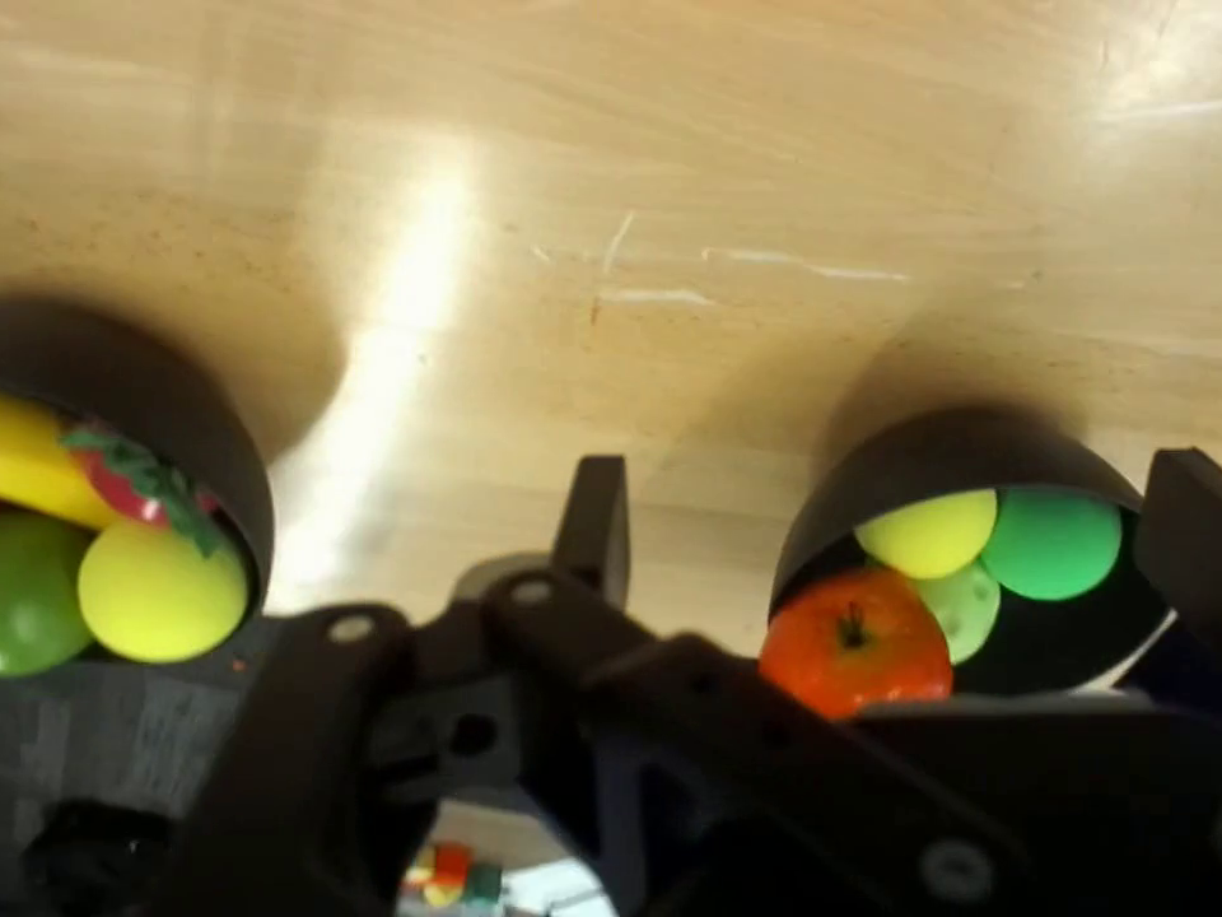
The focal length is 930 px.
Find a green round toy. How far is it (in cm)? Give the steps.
Pixel: (1055, 536)
Edge pixels: (995, 526), (1113, 566)
Size in the image = sqrt((1113 - 995)**2 + (566 - 526)**2) = 125 px
True size ~ 5.2 cm
Depth = focal length * true size / size in the image = 930 * 5.2 / 125 = 38.7 cm
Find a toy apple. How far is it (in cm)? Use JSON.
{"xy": [852, 653], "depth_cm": 35.3}
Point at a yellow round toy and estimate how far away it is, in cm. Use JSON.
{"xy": [162, 594], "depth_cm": 35.6}
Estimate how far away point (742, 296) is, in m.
0.351
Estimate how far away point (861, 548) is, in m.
0.393
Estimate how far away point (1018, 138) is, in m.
0.306
